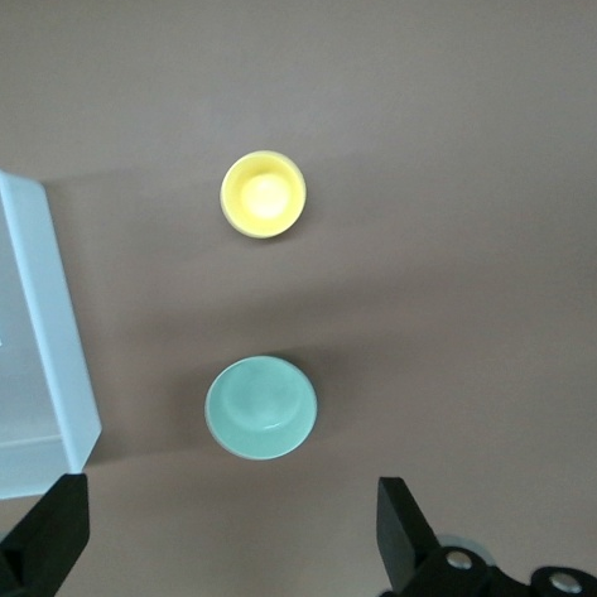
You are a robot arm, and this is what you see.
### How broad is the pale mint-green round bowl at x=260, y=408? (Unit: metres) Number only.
0.126

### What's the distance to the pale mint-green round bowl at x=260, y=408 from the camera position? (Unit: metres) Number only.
0.585

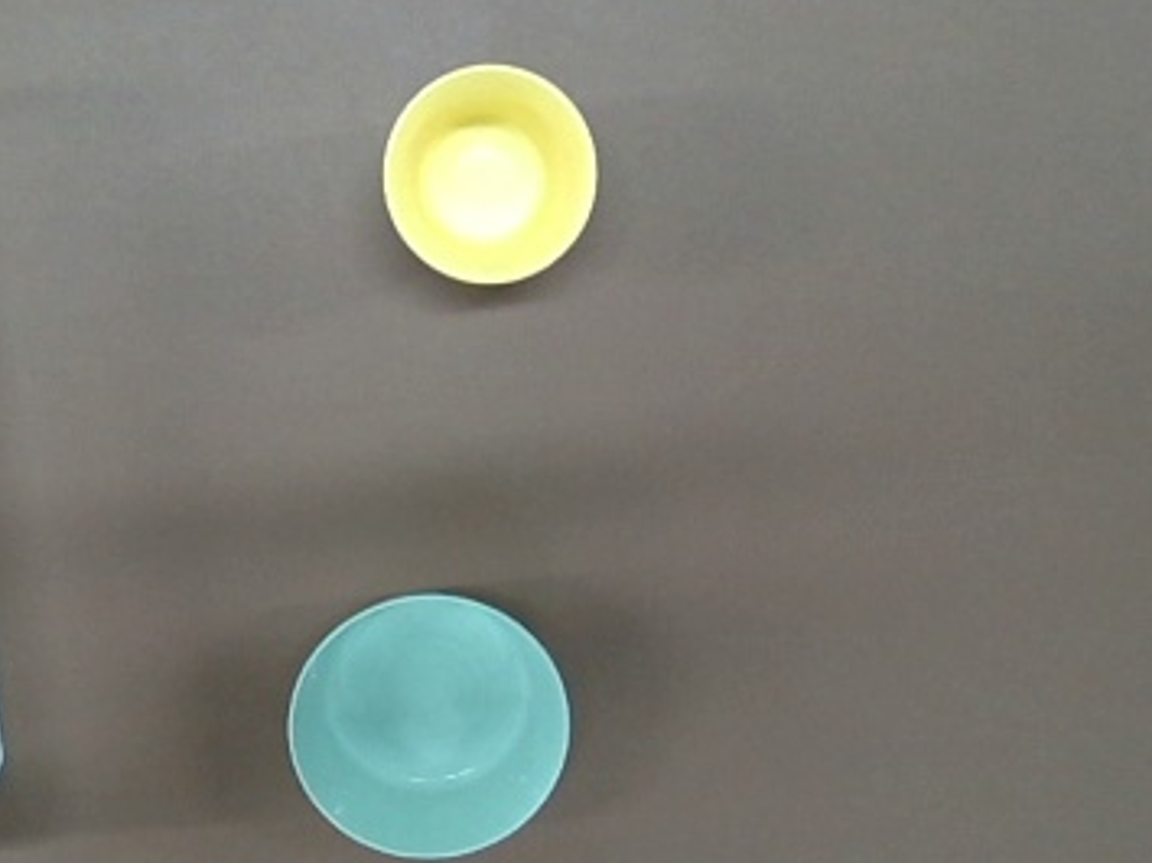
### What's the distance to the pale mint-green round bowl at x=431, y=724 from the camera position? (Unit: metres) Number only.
0.587

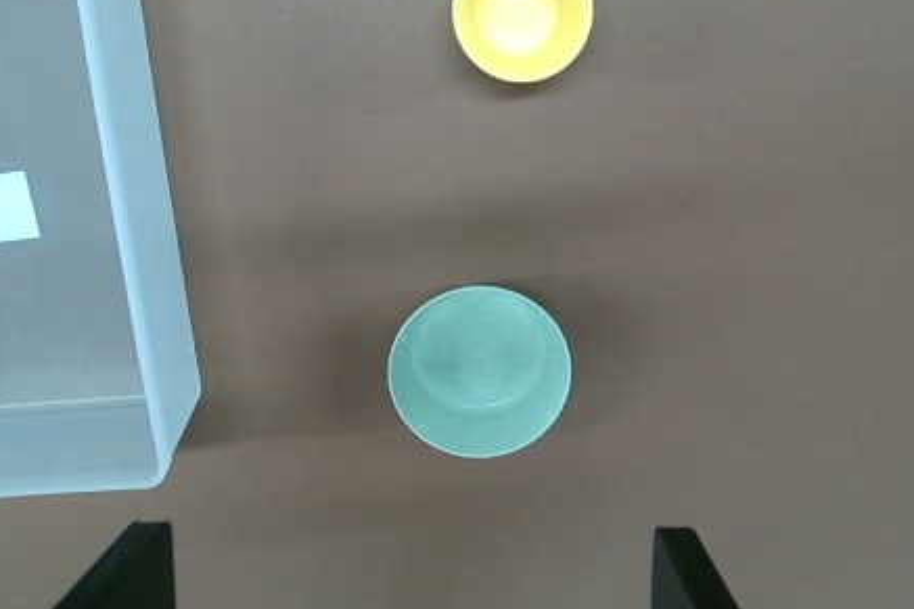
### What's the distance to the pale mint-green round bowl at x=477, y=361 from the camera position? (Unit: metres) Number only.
0.577

